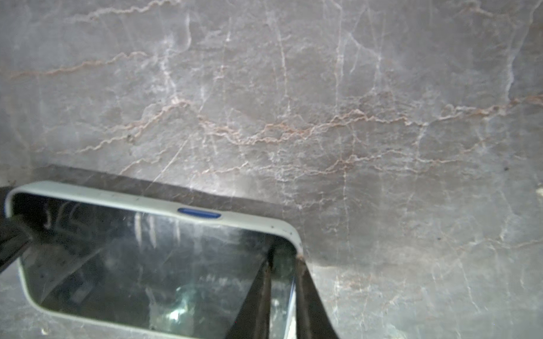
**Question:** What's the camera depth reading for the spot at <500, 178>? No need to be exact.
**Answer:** Roughly 86 mm

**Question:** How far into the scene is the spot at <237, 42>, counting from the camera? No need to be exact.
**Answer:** Roughly 86 mm

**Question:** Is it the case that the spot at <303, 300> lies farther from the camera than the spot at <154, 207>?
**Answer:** No

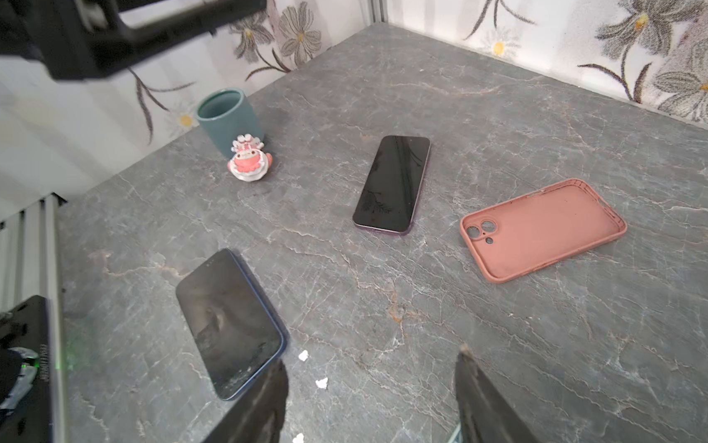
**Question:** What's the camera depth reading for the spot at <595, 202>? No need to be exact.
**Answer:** Roughly 287 mm

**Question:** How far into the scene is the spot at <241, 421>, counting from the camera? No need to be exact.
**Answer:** Roughly 69 mm

